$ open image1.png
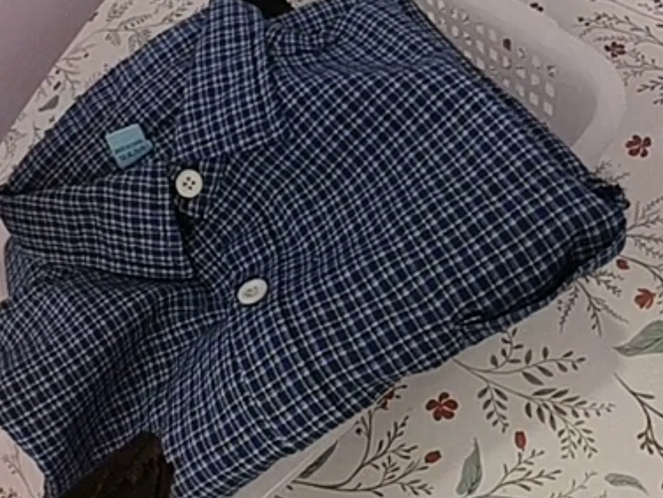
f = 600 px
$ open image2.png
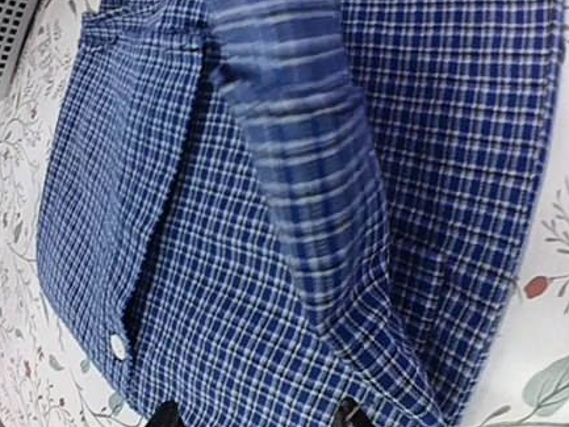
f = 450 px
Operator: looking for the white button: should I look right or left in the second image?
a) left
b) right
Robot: a) left
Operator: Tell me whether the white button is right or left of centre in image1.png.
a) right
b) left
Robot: b) left
